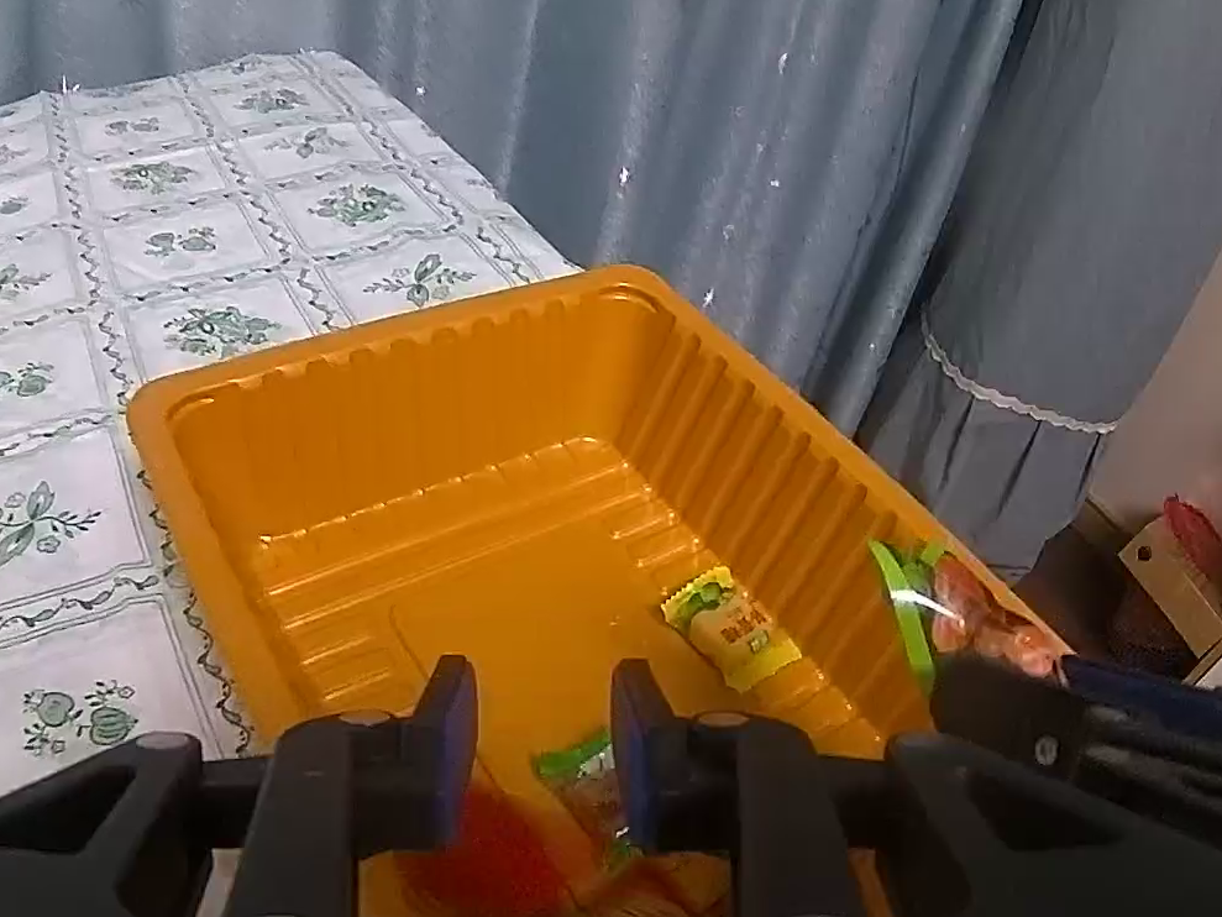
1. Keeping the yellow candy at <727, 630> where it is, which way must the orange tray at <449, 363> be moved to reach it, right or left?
right
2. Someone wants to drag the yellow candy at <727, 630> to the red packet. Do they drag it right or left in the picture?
left
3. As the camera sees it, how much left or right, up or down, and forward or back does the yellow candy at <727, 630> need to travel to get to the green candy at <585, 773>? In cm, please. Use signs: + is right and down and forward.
(-5.0, 3.3, -4.8)
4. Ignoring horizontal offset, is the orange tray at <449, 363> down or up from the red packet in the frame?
up
